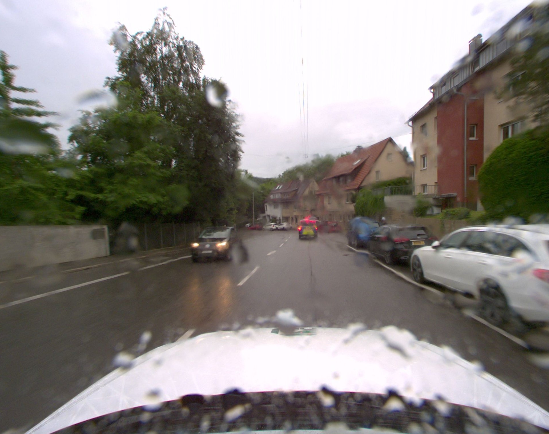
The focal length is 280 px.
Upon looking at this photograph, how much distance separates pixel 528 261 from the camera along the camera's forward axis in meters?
3.44

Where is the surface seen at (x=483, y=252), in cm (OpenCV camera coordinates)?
(342, 58, 432)

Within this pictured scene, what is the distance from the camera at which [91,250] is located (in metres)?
12.9

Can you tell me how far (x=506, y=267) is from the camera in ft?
12.1

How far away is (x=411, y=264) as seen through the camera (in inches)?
276

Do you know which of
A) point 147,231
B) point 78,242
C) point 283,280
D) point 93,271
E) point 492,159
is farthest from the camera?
point 147,231

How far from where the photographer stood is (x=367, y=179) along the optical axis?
1428 inches

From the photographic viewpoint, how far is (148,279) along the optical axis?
812 cm

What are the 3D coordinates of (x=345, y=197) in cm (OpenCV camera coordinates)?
(1040, -283, 3972)

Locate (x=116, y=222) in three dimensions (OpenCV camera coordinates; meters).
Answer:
(-8.50, 0.32, 15.53)

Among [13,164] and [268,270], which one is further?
[13,164]

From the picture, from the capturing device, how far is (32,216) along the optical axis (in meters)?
11.8

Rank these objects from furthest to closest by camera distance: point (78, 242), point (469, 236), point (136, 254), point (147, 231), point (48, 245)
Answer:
point (147, 231), point (136, 254), point (78, 242), point (48, 245), point (469, 236)

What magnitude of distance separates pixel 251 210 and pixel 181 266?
68.8 m

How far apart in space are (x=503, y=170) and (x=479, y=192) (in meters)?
1.43

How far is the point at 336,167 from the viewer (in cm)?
5067

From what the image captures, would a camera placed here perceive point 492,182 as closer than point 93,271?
Yes

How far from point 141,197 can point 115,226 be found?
197cm

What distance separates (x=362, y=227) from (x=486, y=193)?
747cm

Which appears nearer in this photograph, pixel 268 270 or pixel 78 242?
pixel 268 270

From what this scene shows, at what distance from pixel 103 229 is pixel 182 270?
656cm

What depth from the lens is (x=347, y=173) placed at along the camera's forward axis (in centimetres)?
3940

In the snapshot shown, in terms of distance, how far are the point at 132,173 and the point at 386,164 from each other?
100 ft
